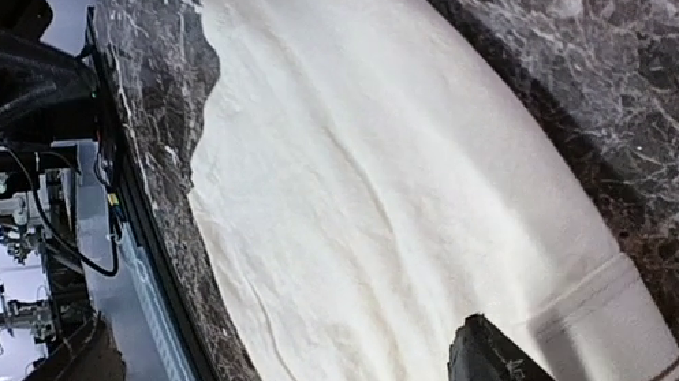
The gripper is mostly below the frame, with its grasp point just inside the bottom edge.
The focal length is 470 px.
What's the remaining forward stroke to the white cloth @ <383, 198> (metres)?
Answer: 0.055
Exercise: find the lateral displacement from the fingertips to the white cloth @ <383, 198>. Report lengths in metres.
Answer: right by 0.030
